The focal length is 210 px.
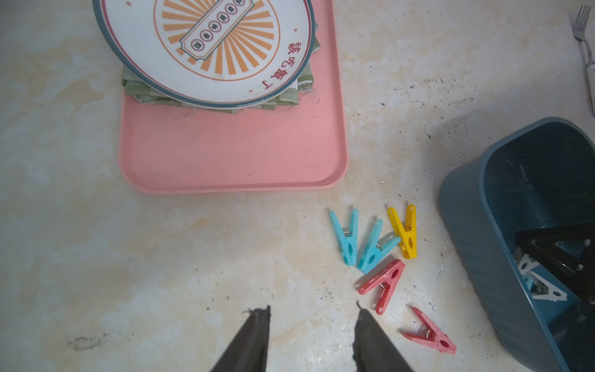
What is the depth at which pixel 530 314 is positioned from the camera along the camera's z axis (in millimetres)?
178

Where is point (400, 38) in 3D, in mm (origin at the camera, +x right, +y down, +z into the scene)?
(128, -196, 277)

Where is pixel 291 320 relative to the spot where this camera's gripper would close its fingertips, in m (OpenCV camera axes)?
(-0.012, 0.061, 0.104)

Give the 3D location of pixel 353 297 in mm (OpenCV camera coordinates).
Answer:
(50, 97, 213)

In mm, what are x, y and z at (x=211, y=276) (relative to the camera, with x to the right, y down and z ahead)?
(-86, 70, 194)

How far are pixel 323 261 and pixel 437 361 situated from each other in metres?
0.15

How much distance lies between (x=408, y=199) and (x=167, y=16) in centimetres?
30.8

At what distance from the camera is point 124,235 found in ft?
0.61

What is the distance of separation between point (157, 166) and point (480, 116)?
392 millimetres

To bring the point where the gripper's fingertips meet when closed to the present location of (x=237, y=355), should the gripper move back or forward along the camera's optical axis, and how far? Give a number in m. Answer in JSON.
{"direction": "back", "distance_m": 0.029}

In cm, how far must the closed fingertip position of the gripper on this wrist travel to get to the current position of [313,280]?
11.7

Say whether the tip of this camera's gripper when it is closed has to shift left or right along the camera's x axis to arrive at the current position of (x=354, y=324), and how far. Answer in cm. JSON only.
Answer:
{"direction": "right", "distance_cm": 4.9}

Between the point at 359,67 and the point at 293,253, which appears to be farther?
the point at 359,67

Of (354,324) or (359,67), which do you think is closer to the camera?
(354,324)

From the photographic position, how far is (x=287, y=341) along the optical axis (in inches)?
7.69

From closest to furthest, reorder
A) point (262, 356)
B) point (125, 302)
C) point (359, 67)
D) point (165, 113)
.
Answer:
point (262, 356) < point (125, 302) < point (165, 113) < point (359, 67)

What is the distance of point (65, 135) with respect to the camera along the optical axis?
7.58 inches

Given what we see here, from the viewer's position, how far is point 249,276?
199 millimetres

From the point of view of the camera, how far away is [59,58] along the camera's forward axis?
20.2 cm

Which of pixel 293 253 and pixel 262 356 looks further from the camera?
pixel 293 253

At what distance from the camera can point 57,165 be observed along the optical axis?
18.8 centimetres

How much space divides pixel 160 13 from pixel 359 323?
0.967ft

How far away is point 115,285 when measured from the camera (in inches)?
7.08

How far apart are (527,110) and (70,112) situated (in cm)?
54.6

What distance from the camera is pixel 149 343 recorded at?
177mm

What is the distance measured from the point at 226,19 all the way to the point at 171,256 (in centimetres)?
23.1

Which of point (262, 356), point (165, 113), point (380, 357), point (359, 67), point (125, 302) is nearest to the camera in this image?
point (380, 357)
